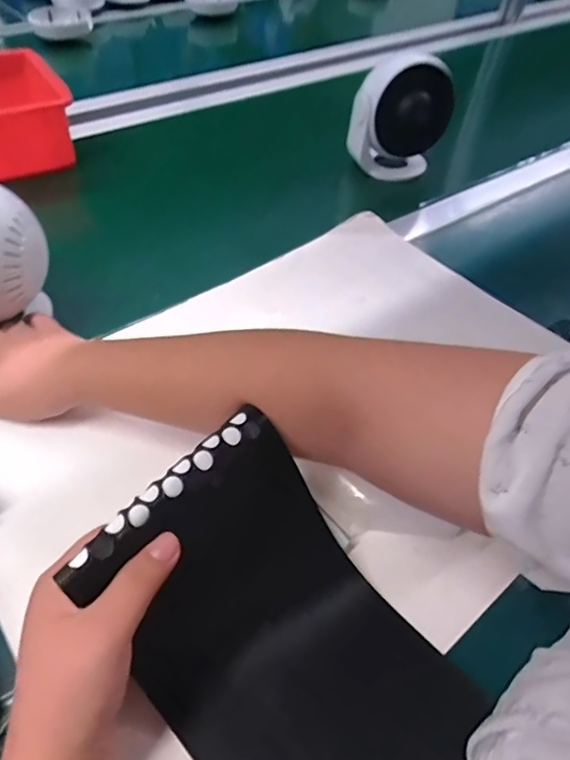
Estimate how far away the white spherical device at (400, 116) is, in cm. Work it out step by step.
Endpoints: (400, 52), (400, 181)
Real size ≈ 16.6 cm
Size in pixels = 181 − 52 = 129 px
Focal length ≈ 520 px
Distance = focal length × real size ÷ size in pixels = 520 × 16.6 ÷ 129 = 66.9 cm
